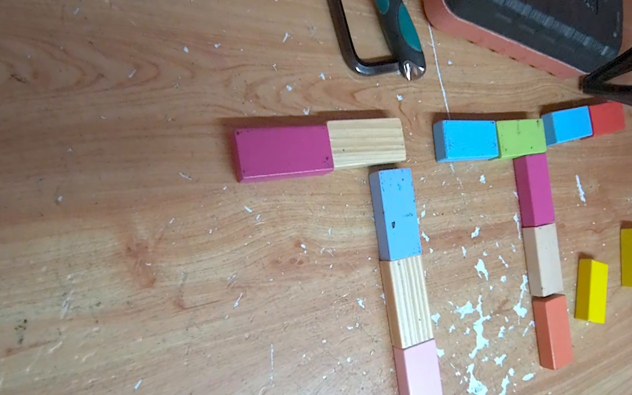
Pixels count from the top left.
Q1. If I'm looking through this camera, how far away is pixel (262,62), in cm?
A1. I'd estimate 26.3cm.

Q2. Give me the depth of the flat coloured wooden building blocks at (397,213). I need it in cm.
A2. Roughly 27.0cm from the viewpoint.

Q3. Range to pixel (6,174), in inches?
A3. About 8.1in.

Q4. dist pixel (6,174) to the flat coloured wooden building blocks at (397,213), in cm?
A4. Looks like 21.9cm.

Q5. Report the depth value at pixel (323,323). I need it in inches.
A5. Roughly 10.0in from the viewpoint.

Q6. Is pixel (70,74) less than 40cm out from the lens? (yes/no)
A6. Yes

